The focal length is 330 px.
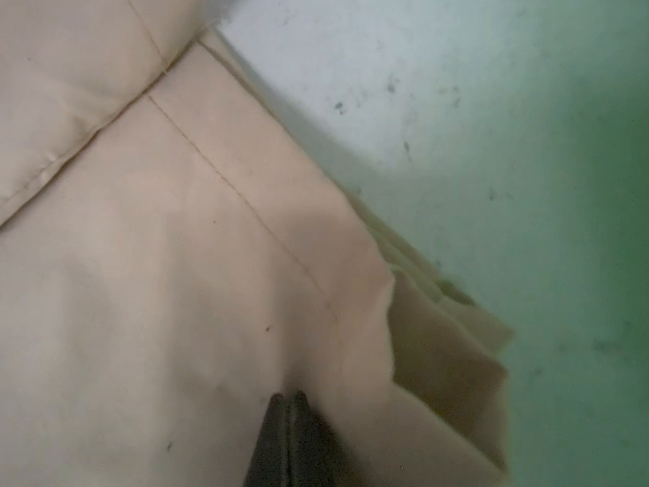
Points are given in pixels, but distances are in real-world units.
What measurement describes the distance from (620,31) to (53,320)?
0.644 feet

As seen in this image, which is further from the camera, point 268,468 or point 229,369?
point 229,369

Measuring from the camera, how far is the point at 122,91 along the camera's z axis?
9.8 cm

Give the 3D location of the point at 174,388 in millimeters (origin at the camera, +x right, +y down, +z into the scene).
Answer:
(-47, 42, 100)

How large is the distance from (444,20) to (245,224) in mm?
94

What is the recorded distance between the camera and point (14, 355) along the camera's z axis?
0.093 metres

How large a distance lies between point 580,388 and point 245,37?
14.6 centimetres

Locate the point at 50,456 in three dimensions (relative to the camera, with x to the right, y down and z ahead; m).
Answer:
(-0.081, 0.059, 0.091)

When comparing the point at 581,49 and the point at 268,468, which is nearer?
the point at 268,468

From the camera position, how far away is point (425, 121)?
0.109 meters

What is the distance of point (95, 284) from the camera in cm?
9.7

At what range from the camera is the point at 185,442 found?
0.099 meters

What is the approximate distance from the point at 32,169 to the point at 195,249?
57 millimetres

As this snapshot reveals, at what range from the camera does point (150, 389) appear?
0.098 m

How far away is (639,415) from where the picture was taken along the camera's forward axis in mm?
96

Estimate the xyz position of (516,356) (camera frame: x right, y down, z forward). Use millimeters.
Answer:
(53, 29, 100)

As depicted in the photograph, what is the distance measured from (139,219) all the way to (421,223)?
0.091 m

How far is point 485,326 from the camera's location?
99 millimetres

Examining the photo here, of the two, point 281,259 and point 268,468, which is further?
point 281,259

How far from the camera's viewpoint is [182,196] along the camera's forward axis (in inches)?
4.04

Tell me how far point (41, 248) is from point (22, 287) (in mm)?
12
